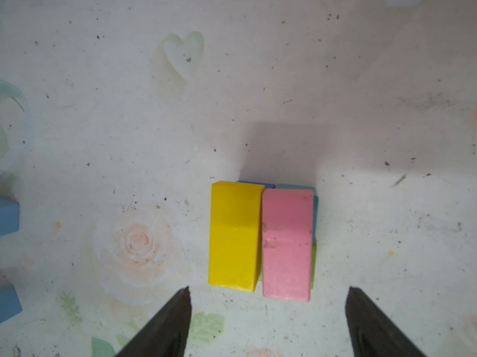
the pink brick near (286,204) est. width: 0.03 m
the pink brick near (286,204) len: 0.06 m
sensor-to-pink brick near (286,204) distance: 0.12 m
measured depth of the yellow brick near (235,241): 0.13 m
